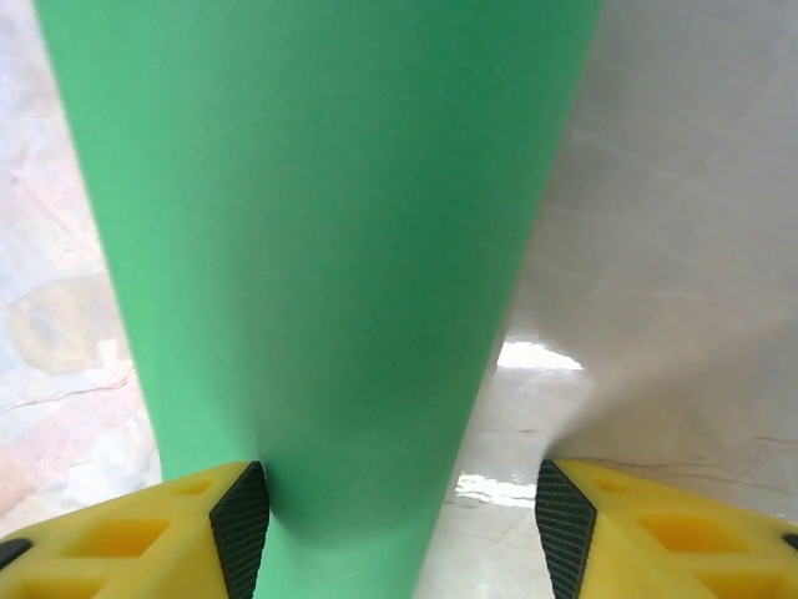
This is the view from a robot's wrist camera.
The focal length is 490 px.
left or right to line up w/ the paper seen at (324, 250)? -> left
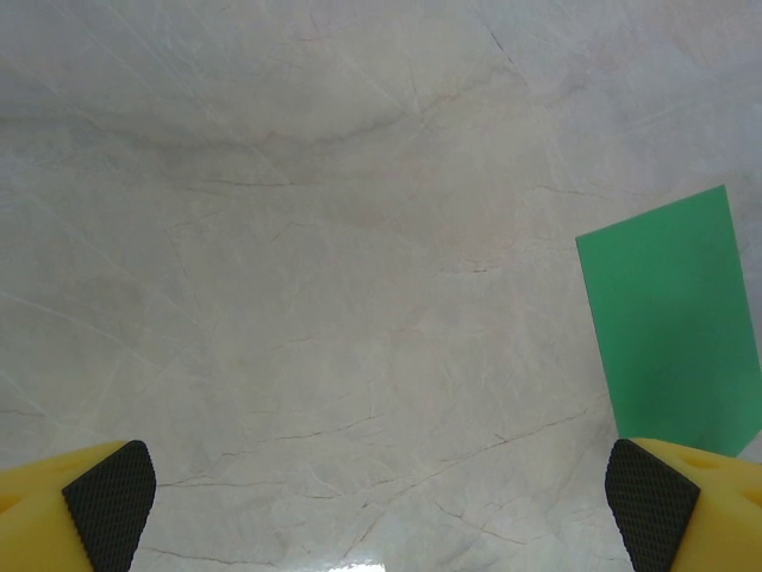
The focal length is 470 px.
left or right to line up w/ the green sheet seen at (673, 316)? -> right
